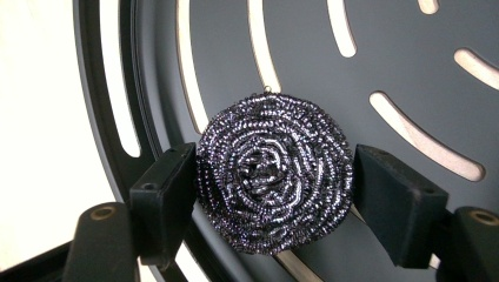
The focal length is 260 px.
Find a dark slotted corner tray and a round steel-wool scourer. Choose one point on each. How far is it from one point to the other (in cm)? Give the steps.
Dark slotted corner tray: pixel (403, 65), depth ≈ 11.5 cm
Round steel-wool scourer: pixel (275, 168), depth ≈ 7.2 cm
Gap across the image ≈ 7.6 cm
Depth gap = 11.5 - 7.2 = 4.3 cm
Straight-line distance = sqrt(gap across the image^2 + depth gap^2) = sqrt(7.6^2 + 4.3^2) = 8.7 cm
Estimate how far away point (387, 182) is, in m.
0.07
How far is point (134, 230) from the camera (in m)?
0.06
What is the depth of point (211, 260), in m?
0.12
